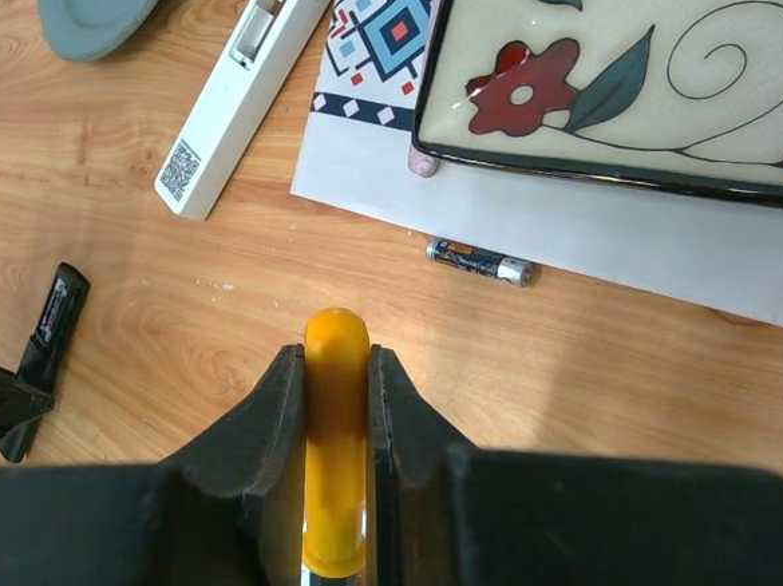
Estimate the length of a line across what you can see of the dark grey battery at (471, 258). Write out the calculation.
Real size ≈ 4.3 cm
Endpoints: (427, 246), (530, 275)
Size in pixels = √((530 - 427)² + (275 - 246)²) = 107 px
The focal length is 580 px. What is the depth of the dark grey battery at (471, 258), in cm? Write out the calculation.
Depth = focal length × real size / size in pixels = 580 × 4.3 / 107 = 23.3 cm
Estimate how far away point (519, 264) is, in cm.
21.1
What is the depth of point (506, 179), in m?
0.220
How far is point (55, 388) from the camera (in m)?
0.421
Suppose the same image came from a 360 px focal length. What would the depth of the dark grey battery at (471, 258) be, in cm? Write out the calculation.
Depth = focal length × real size / size in pixels = 360 × 4.3 / 107 = 14.5 cm
